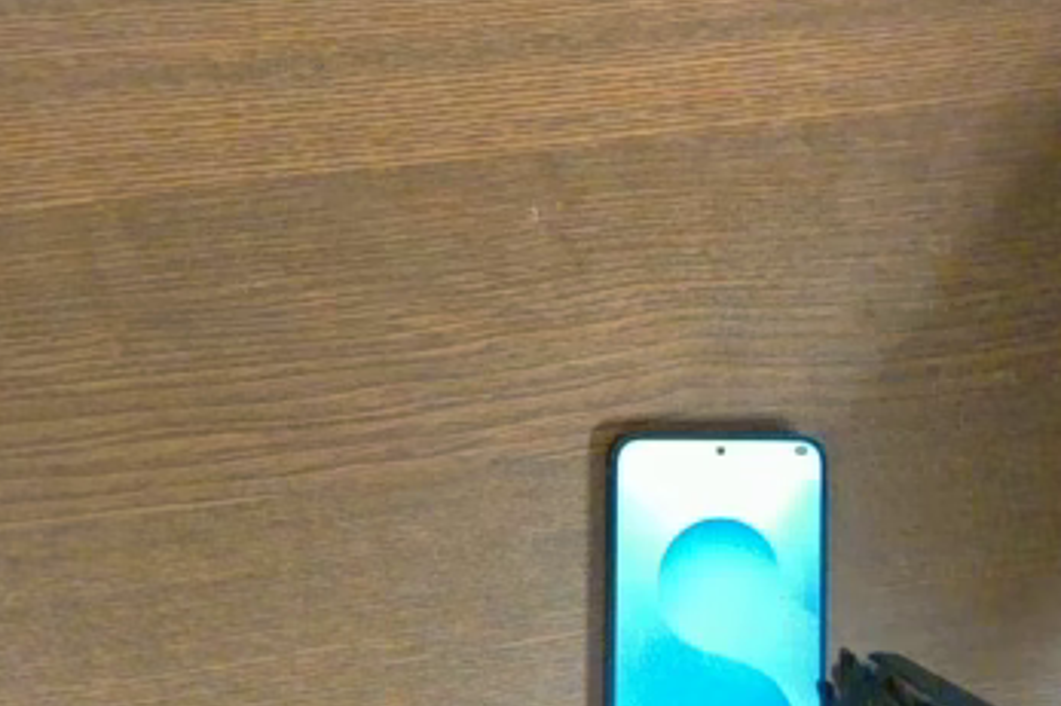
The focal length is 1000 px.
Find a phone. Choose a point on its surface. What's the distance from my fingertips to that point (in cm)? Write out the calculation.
Where the fingertips would meet: pixel (377, 698), depth ≈ 9.5 cm
Phone: pixel (713, 496), depth ≈ 34.1 cm
Ahead = object depth − fingertip depth = 34.1 − 9.5 = 24.6 cm
Right of the fingertips ≈ 11.3 cm
Down from the fingertips ≈ 1.8 cm
Distance = √(ahead² + right² + down²) = √(24.6² + 11.3² + 1.8²) = 27.1 cm
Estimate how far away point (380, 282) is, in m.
0.341
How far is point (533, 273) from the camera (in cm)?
34.7
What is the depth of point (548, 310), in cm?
34.7
